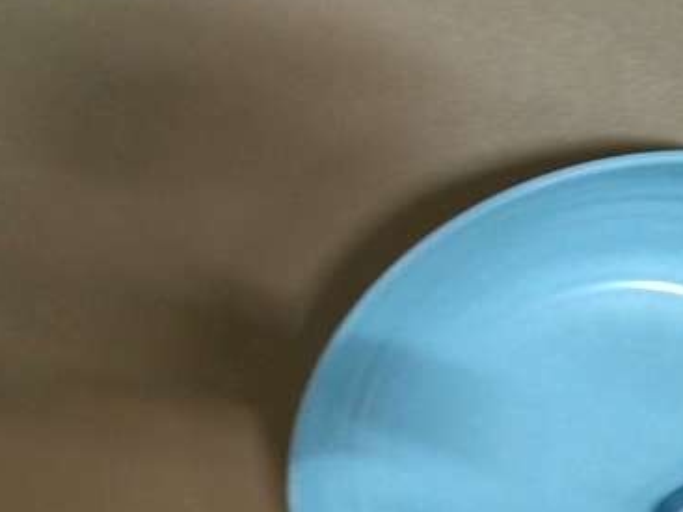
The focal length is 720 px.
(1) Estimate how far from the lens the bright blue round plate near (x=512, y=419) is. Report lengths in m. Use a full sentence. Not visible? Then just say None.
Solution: The distance from the camera to the bright blue round plate near (x=512, y=419) is 0.218 metres.
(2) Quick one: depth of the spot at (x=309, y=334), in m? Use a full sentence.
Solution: The spot at (x=309, y=334) appears at a camera distance of 0.220 metres.
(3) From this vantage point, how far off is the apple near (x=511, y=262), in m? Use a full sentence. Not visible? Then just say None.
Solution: None
